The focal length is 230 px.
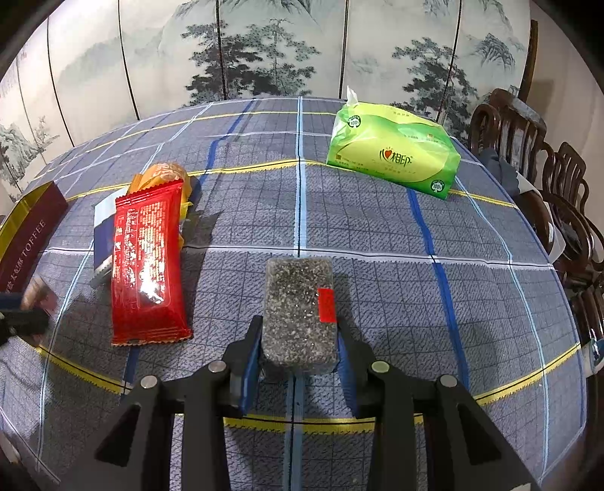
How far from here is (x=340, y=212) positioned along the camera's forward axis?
0.597 ft

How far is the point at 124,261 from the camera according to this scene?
4.84 inches

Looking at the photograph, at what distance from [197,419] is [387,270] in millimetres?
141

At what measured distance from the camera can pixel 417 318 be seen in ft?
0.427

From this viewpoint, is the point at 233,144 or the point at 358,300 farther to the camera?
the point at 233,144

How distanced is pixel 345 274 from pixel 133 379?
0.152 m

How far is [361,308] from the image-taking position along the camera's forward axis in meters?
0.135

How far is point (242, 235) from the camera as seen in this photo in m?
0.168

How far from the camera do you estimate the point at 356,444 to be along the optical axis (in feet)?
0.289

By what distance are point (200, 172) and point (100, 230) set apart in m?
0.124

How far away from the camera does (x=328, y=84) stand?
769 millimetres

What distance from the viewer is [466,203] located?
0.675 feet

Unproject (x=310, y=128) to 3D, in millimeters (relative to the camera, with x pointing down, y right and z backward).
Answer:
(-193, 20, -299)

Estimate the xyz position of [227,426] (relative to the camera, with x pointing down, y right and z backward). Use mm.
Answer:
(84, -35, -92)

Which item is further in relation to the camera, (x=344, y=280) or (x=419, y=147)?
(x=419, y=147)

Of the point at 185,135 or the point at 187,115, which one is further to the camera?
the point at 187,115

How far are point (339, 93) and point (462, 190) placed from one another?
87.0 cm

